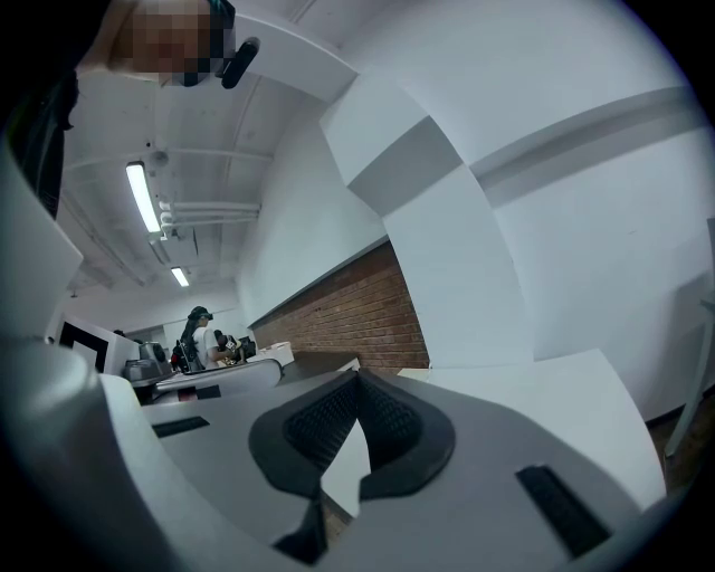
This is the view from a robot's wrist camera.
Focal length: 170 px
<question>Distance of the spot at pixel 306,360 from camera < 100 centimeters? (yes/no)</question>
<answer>No.</answer>
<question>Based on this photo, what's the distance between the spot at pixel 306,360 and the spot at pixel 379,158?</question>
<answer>1650 millimeters.</answer>
